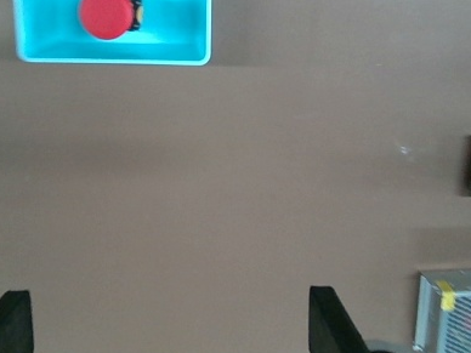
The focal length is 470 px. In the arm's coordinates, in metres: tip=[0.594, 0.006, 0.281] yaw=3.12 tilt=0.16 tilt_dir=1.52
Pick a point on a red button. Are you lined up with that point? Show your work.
Red button: at (106, 6)
Where the gripper would land: (192, 111)
Error right in the image ≈ -0.060 m
Error up in the image ≈ 0.099 m
Image right, in the arm's axes = (cos(yaw), sin(yaw)) = (cos(3.12), sin(3.12)) = (-1.000, 0.022)
Image up, in the arm's axes = (-sin(yaw), cos(yaw)) = (-0.022, -1.000)
Move = error right · image right + error up · image up = -0.060 · (-1.000, 0.022) + 0.099 · (-0.022, -1.000) = (0.058, -0.100) m
New position = tip + move = (0.594, 0.006) + (0.058, -0.100) = (0.652, -0.094) m
Length of the move = √(0.058² + (-0.100)²) = 0.116 m
Lined up (within 0.02 m)? 0.116 ≥ 0.02, so no
